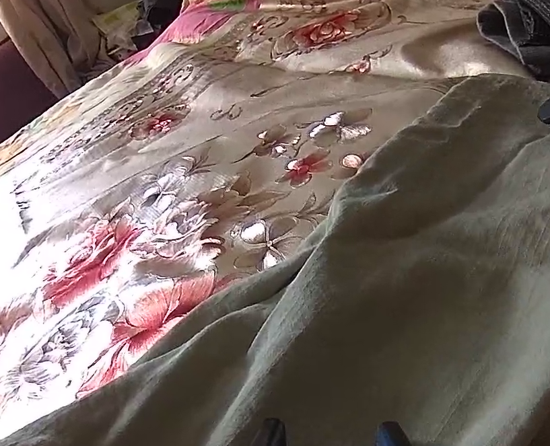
Q: how much further back is the spot at pixel column 277, row 27 compared to the spot at pixel column 155, row 179
A rough figure will do.
A: 12 in.
Q: Depth-wise, which is further back, the spot at pixel column 239, row 81 or the spot at pixel column 358, row 149?
A: I think the spot at pixel column 239, row 81.
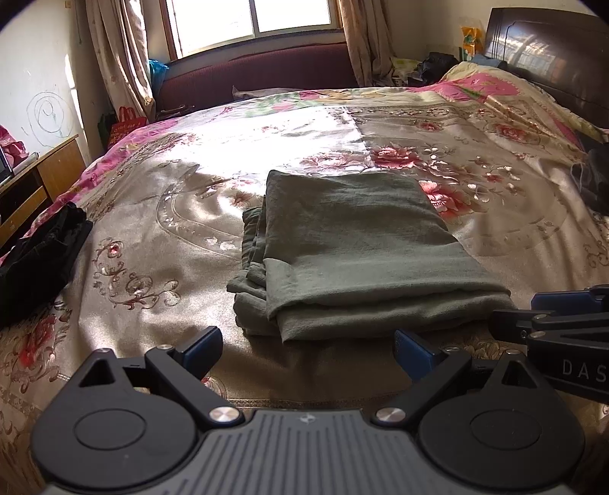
Q: how much further back is the spot at pixel column 202, row 74 compared to the spot at pixel column 230, row 380
A rough figure will do.
A: 61 in.
Q: Depth-wise, which is further back, the spot at pixel column 517, row 145 or the spot at pixel column 155, row 127?
A: I think the spot at pixel column 155, row 127.
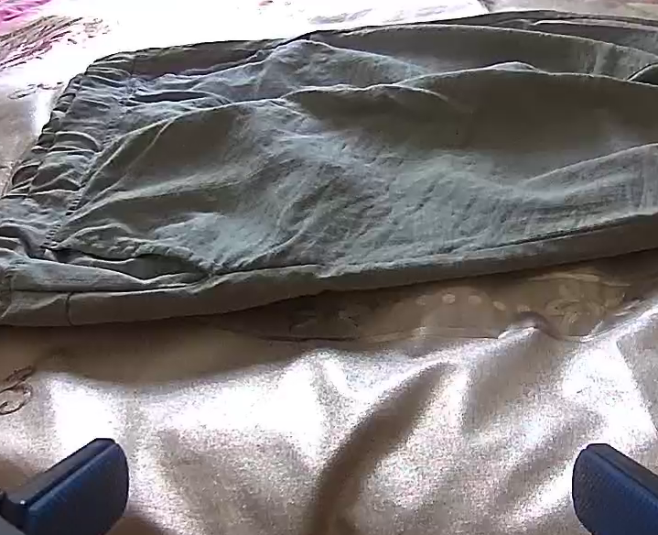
Q: how much further back is the spot at pixel column 577, row 148 compared to the spot at pixel column 569, row 391
A rough figure will do.
A: 5 in.
Q: Depth-wise, which is further back, the spot at pixel column 229, row 38 or the spot at pixel column 647, row 114?
A: I think the spot at pixel column 229, row 38.
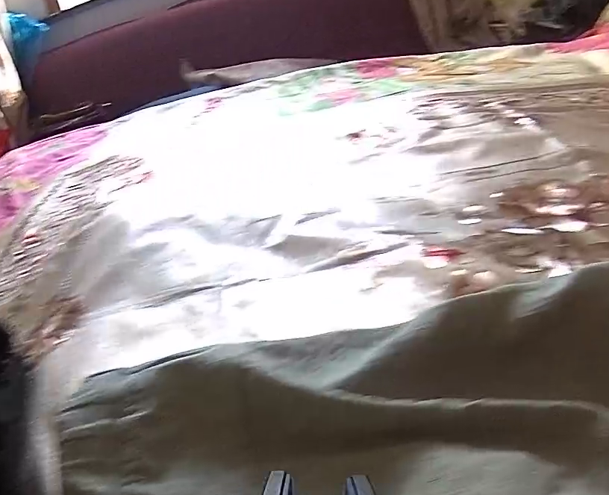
Q: how much further back is the spot at pixel column 385, row 231 compared to the spot at pixel column 98, row 436
A rough figure will do.
A: 7 in.
Q: Depth-wise, which is further back, the spot at pixel column 377, row 34 or the spot at pixel column 541, row 361?
A: I think the spot at pixel column 377, row 34.
